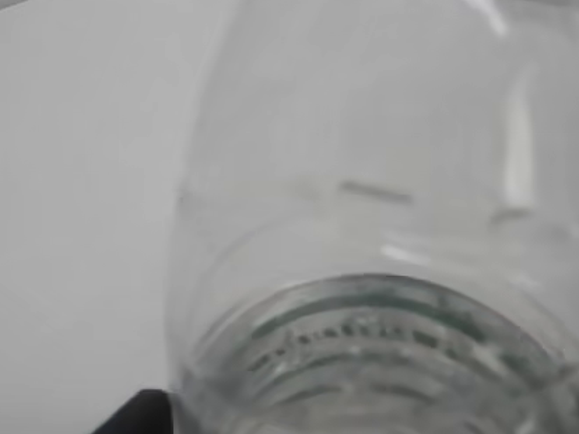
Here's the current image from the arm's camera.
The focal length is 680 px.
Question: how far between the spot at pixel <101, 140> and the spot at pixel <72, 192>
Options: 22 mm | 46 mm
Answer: 46 mm

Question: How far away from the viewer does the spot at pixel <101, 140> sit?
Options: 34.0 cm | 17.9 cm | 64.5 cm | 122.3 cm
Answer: 34.0 cm

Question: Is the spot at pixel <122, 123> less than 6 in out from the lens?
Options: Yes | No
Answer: No

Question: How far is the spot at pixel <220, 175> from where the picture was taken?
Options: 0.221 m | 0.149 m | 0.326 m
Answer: 0.326 m

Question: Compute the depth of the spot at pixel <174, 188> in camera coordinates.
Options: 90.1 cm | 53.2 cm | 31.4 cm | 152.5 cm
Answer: 31.4 cm

